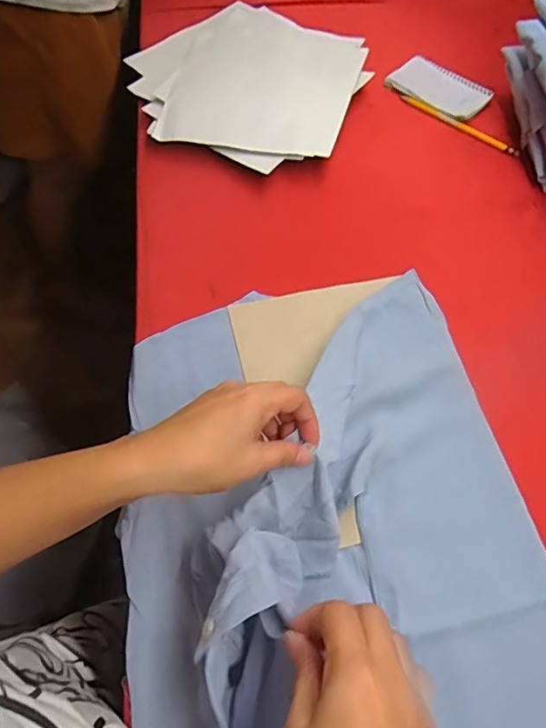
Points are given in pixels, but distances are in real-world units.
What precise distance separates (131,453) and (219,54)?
619 mm

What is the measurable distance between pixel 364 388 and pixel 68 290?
132.5 cm

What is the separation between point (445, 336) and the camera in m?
0.511

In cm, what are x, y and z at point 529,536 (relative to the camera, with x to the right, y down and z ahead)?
(21.0, 14.1, 43.0)

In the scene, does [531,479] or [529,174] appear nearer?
[531,479]

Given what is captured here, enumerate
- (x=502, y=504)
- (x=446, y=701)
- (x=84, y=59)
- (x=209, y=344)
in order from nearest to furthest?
(x=446, y=701) < (x=502, y=504) < (x=209, y=344) < (x=84, y=59)

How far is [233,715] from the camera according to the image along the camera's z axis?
1.089 ft

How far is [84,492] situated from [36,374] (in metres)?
1.217

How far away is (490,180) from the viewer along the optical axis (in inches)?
25.36

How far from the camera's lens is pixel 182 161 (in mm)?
630

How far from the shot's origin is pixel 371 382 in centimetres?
46.7

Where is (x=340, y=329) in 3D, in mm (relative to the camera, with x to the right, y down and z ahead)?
(63, -33, 486)

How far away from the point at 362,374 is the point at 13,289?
1.424 meters

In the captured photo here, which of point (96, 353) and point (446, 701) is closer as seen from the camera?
point (446, 701)

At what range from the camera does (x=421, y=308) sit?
52.5 cm

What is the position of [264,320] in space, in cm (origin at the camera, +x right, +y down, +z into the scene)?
(-0.9, -4.5, 53.3)

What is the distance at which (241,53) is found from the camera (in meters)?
0.695

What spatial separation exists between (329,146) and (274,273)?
0.170 meters

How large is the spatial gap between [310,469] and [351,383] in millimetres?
98

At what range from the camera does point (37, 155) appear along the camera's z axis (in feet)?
3.232

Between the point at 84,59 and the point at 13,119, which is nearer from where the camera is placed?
the point at 84,59

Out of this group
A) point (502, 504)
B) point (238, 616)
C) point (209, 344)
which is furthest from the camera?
point (209, 344)

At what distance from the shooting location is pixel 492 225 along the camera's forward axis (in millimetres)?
614
